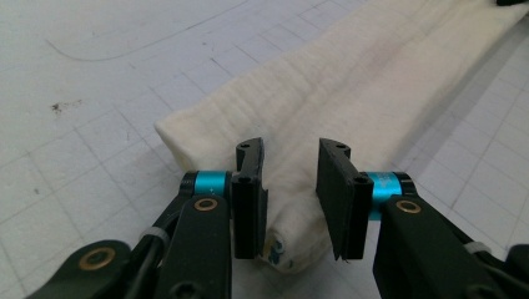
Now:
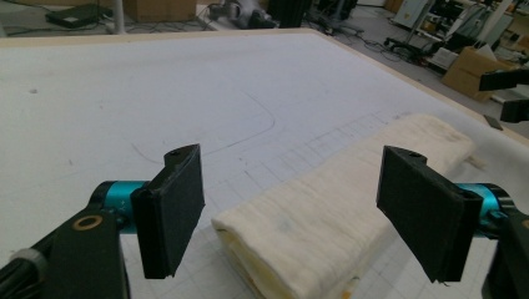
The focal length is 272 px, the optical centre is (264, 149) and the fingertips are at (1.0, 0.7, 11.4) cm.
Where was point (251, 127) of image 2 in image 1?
[220, 2]
